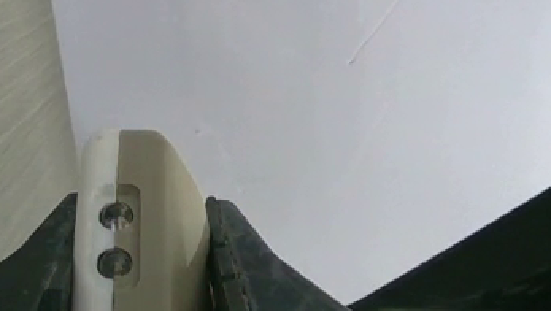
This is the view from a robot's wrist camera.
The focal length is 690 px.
### From the viewpoint of this shot, is the spot at pixel 15,121 under 14 inches away?
[A] Yes [B] No
B

### From the viewpoint of this shot, is the spot at pixel 445,75 under 70 inches away?
[A] No [B] Yes
B

### From the viewpoint of this shot, is the spot at pixel 173,215 under 7 inches away?
[A] Yes [B] No
A

### From the viewpoint of this shot, is the spot at pixel 513,57 under 59 inches away?
[A] No [B] Yes
B

